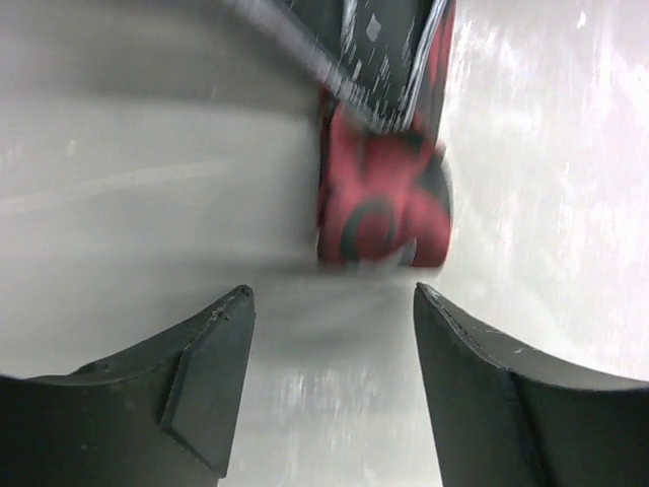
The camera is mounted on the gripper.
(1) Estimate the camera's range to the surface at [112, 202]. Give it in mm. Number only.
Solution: 142
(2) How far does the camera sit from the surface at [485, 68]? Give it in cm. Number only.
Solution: 14.6
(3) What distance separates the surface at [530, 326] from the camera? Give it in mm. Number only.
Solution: 165
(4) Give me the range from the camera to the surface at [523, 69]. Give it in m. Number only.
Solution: 0.148
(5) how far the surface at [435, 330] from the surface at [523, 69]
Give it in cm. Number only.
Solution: 10.5
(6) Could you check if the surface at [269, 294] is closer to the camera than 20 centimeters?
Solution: Yes.
